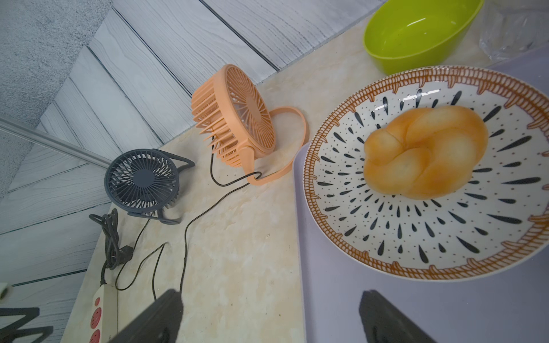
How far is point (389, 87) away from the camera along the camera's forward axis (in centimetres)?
22.1

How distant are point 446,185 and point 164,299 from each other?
0.213 meters

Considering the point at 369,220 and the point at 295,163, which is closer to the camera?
the point at 369,220

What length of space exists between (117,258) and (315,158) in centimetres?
50.6

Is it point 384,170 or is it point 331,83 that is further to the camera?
point 331,83

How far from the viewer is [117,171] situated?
36.6 centimetres

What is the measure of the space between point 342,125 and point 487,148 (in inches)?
5.17

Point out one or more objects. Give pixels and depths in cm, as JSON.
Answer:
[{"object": "bun", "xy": [424, 151], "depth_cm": 17.0}, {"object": "patterned plate", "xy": [326, 223], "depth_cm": 20.8}]

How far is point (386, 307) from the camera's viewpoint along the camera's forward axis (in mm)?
79

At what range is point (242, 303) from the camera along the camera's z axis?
26.8cm

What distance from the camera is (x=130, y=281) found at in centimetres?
44.3

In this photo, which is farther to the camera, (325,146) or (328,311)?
(325,146)

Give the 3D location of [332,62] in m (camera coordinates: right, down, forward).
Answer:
(0.105, -0.195, 0.333)

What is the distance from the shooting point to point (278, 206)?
0.291m

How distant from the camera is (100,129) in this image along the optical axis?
583mm

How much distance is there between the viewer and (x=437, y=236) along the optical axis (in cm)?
17.1

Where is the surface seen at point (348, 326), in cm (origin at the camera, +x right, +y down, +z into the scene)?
(7.5, 13.2, 19.0)

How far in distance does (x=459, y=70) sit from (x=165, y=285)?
1.687 ft
